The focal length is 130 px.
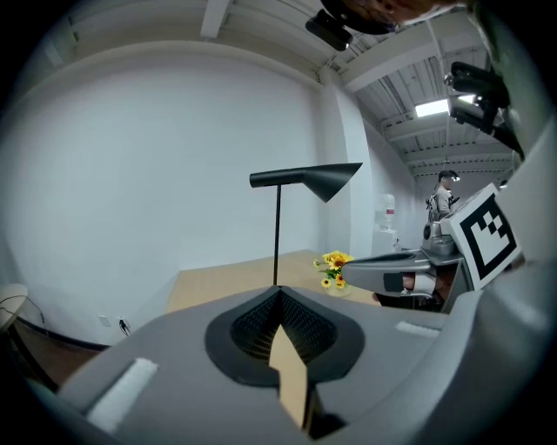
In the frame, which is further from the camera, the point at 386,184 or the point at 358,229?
the point at 386,184

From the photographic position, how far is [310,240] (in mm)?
1151

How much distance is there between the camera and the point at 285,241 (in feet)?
3.356

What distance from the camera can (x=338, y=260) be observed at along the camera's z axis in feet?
1.516

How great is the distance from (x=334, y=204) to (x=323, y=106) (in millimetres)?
1117

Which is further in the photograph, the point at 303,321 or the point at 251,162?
the point at 251,162

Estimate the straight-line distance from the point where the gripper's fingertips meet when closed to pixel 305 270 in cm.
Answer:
65.0

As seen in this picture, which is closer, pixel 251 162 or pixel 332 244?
pixel 251 162

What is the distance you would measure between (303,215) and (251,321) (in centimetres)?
106.5

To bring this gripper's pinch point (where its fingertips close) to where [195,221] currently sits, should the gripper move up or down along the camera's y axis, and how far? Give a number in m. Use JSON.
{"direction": "up", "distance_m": 0.057}

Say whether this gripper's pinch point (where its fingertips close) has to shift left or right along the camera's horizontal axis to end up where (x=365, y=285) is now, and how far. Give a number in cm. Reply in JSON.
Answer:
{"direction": "right", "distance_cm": 8.8}

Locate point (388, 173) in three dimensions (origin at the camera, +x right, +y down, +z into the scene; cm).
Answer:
(234.5, -103.5, 222.2)

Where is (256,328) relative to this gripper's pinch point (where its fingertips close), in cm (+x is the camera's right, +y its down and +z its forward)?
(-2.1, 1.1, -4.4)

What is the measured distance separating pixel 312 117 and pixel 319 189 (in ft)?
4.286

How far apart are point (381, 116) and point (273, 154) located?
280.4 cm

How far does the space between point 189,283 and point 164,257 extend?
0.895 ft

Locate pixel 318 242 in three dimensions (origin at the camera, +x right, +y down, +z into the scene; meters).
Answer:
(0.375, 0.200, 1.203)

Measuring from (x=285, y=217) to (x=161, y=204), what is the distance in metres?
0.831

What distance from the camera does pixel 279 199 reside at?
0.364 m

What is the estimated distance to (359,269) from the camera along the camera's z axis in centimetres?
12.8

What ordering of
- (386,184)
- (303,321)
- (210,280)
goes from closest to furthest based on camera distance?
(303,321) → (210,280) → (386,184)

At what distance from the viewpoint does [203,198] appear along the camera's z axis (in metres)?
0.726

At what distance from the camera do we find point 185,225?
68.5 cm

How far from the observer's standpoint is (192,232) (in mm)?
706

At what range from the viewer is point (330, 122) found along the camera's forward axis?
110.5cm

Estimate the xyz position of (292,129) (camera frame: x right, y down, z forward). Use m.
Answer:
(0.127, -0.816, 1.009)

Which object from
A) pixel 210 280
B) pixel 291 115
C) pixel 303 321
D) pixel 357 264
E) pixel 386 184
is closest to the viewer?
pixel 303 321
